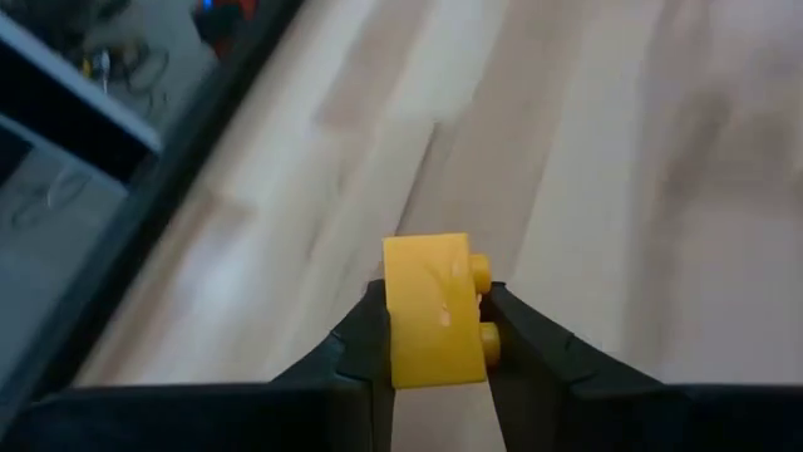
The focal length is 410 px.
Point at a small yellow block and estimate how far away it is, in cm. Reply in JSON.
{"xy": [432, 312], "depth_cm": 8.9}
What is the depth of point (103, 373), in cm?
19.6
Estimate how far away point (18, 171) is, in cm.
182.7
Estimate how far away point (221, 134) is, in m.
0.24
